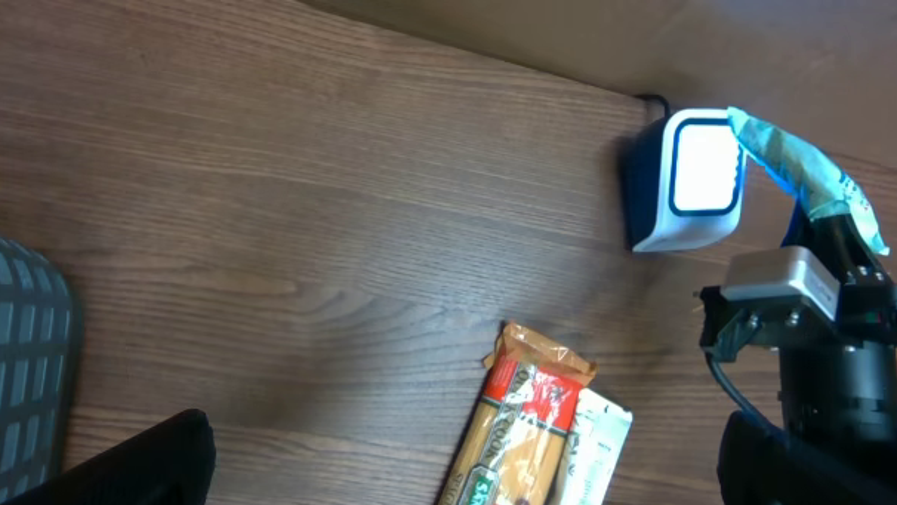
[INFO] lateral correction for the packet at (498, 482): Right
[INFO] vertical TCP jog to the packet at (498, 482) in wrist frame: Down: 10.4 inches
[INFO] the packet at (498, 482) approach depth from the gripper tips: 8.3 inches
